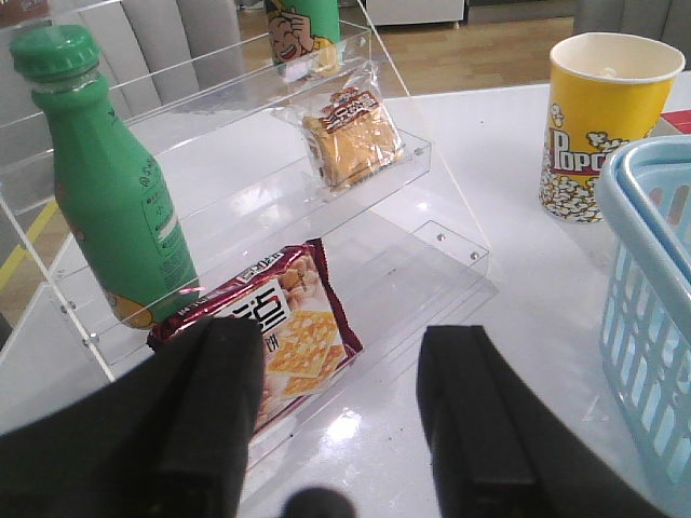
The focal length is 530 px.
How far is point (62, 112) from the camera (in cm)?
29.4
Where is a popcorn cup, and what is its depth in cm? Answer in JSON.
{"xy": [610, 81], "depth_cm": 48.2}
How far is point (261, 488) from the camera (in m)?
0.398
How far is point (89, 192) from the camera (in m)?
0.319
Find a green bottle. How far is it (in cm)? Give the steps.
Location: (111, 191)
Edges: (31, 31), (172, 312)
Span in the image = √((172 - 31)² + (312 - 31)²) = 314 px
True span ≈ 19.5 cm
Depth = focal length × true span / span in the image = 530 × 19.5 / 314 = 32.9 cm
